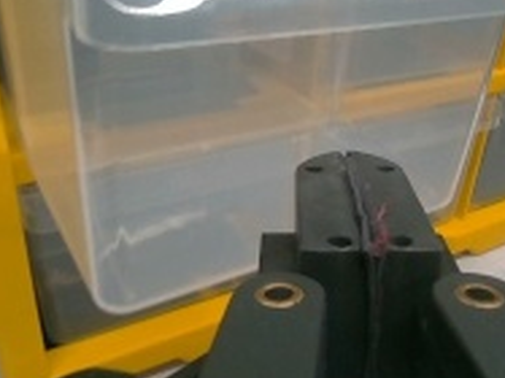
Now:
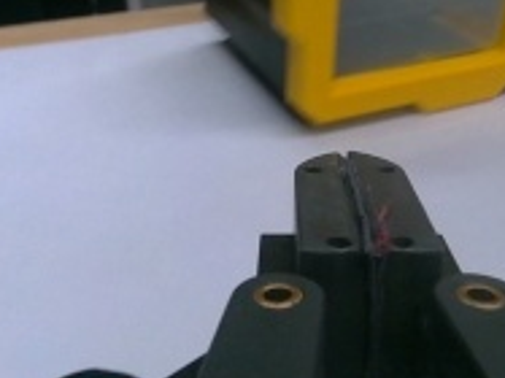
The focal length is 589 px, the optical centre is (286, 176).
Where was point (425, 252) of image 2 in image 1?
on the gripper
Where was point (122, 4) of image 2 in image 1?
hidden
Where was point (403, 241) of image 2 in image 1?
on the gripper
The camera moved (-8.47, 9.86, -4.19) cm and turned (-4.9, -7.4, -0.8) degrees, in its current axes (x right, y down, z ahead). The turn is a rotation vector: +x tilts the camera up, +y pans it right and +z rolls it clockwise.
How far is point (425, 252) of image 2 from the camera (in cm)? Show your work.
Same point in image 1: it moves with the camera, so can't triangulate
Depth by eye ~ 8.4 cm
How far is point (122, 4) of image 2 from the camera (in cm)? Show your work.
Same point in image 1: hidden, so can't triangulate
Depth by eye ~ 158.6 cm
